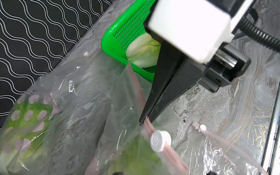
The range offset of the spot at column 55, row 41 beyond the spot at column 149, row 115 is 48.9cm.
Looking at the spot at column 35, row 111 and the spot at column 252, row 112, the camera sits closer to the spot at column 252, row 112.
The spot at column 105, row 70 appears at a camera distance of 55.5cm.
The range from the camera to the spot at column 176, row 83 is 13.8cm.
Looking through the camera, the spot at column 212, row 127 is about 35.5cm away.
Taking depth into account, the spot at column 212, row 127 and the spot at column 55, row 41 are 63.3cm apart.
